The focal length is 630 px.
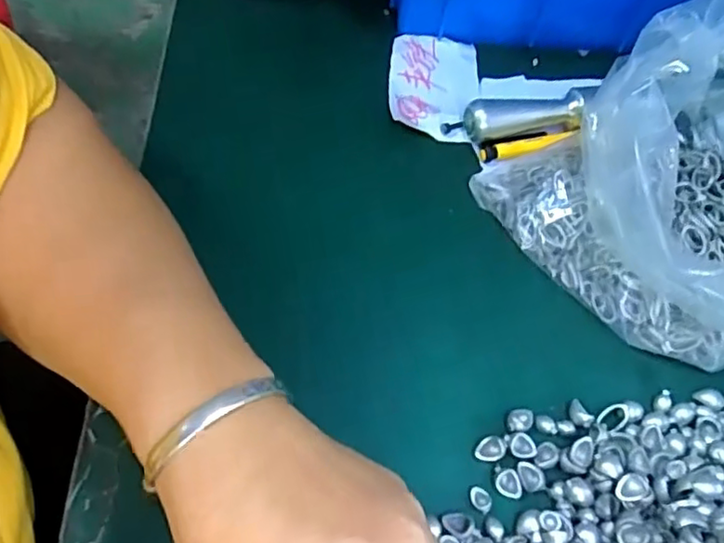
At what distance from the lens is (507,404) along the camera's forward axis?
0.281m

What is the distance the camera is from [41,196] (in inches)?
9.22

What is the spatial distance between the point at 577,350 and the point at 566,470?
5.8cm

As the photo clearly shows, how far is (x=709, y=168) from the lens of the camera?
1.027 ft

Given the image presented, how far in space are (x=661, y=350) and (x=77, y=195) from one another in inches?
10.21

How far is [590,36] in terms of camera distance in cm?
37.5

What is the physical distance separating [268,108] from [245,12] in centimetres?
7.8

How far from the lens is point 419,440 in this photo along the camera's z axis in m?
0.272

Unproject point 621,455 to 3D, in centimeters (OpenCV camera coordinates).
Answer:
(10.7, 7.6, 26.3)

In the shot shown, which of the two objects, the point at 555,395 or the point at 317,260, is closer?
the point at 555,395

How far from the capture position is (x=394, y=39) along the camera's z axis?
36.8cm

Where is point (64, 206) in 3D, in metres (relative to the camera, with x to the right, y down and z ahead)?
(-0.110, -0.024, 0.235)

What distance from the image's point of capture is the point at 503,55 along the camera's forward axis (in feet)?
1.243

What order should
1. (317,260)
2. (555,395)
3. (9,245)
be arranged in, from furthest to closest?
(317,260)
(555,395)
(9,245)

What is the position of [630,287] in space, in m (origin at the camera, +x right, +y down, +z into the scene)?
(0.126, 0.008, 0.297)

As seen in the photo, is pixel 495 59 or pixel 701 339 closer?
pixel 701 339

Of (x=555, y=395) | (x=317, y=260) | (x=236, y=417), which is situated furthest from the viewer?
(x=317, y=260)

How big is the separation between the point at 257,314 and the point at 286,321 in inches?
0.58

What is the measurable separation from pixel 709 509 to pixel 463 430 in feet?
0.321

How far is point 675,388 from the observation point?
0.946 feet

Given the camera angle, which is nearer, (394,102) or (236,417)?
(236,417)

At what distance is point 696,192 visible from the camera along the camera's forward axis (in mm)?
306

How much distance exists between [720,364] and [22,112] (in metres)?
0.311
